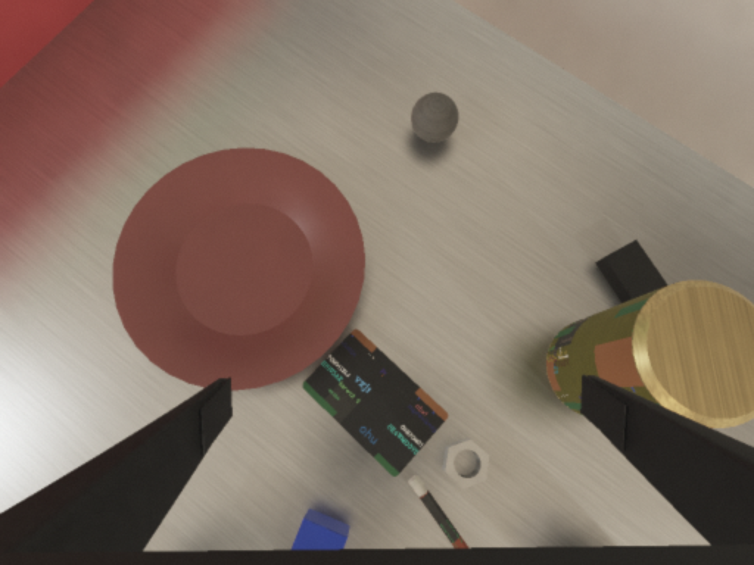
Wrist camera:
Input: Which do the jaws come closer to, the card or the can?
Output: the can
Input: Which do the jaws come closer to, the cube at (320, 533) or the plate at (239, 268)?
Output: the cube
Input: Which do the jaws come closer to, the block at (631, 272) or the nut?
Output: the nut
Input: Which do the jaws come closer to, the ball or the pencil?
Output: the pencil
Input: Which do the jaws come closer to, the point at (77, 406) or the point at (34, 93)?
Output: the point at (77, 406)
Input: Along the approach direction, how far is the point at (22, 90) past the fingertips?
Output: about 258 mm
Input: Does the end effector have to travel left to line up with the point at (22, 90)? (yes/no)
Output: yes
